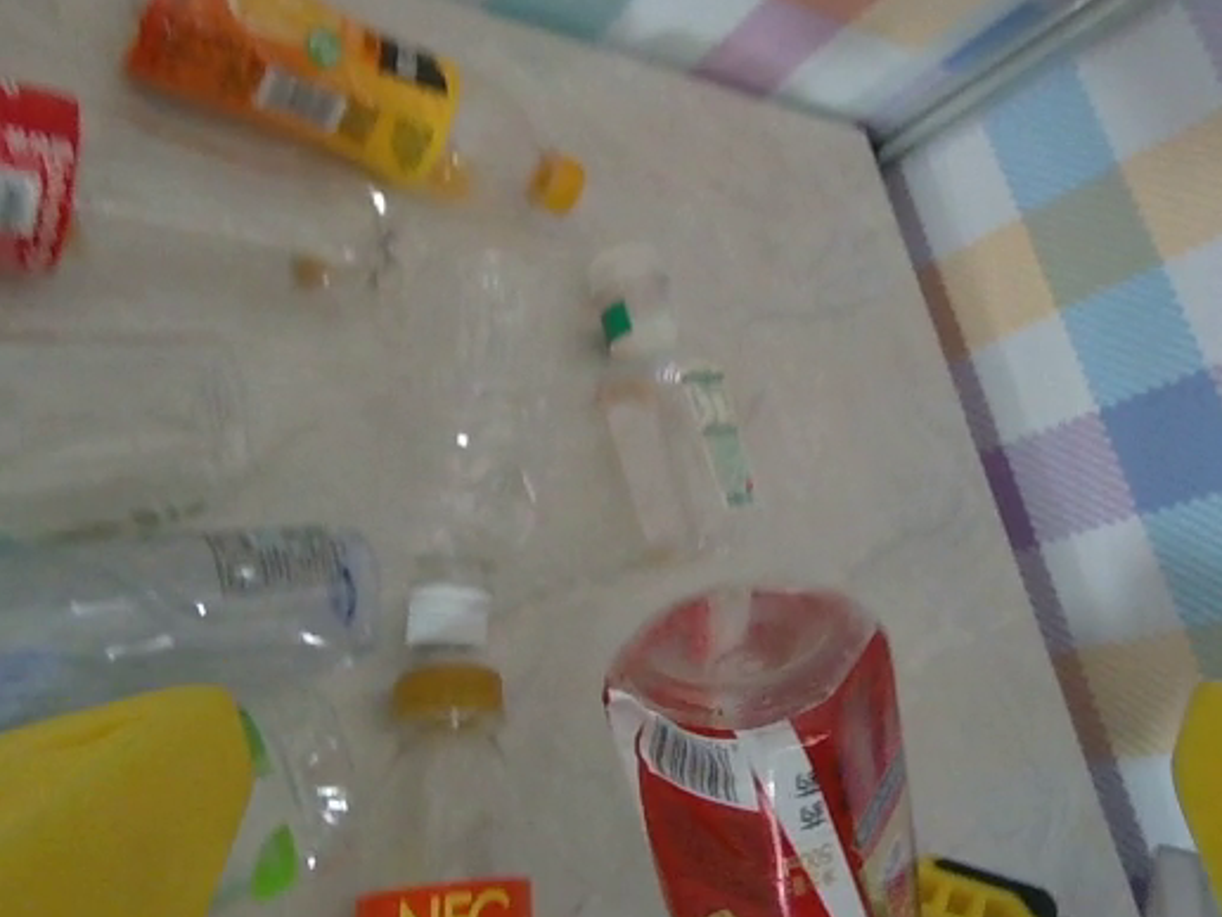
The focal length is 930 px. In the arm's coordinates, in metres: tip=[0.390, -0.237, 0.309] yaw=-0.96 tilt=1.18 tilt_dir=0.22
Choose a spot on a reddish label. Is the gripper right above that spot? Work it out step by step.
Reddish label: pixel (17, 131)
Spot straight below the gripper: (51, 899)
Offset right in the image ≈ -0.090 m
Offset up in the image ≈ 0.201 m
Image right, in the arm's axes = (cos(yaw), sin(yaw)) = (cos(-0.96), sin(-0.96)) = (0.574, -0.819)
Image up, in the arm's axes = (-sin(yaw), cos(yaw)) = (0.819, 0.574)
Move = offset right × image right + offset up × image up = -0.090 × (0.574, -0.819) + 0.201 × (0.819, 0.574) = (0.113, 0.189) m
Target = tip + move = (0.390, -0.237) + (0.113, 0.189) = (0.503, -0.048) m
Length of the move = √(0.113² + 0.189²) = 0.220 m
Lined up (within 0.02 m)? 0.220 ≥ 0.02, so no
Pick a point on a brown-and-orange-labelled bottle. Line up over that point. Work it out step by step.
Brown-and-orange-labelled bottle: pixel (455, 764)
Spot straight below the gripper: (51, 899)
Offset right in the image ≈ 0.123 m
Offset up in the image ≈ 0.052 m
Image right, in the arm's axes = (cos(yaw), sin(yaw)) = (cos(-0.96), sin(-0.96)) = (0.574, -0.819)
Image up, in the arm's axes = (-sin(yaw), cos(yaw)) = (0.819, 0.574)
Move = offset right × image right + offset up × image up = 0.123 × (0.574, -0.819) + 0.052 × (0.819, 0.574) = (0.113, -0.071) m
Target = tip + move = (0.390, -0.237) + (0.113, -0.071) = (0.503, -0.308) m
Length of the move = √(0.113² + (-0.071)²) = 0.133 m
Already lined up (within 0.02 m)? 0.133 ≥ 0.02, so no
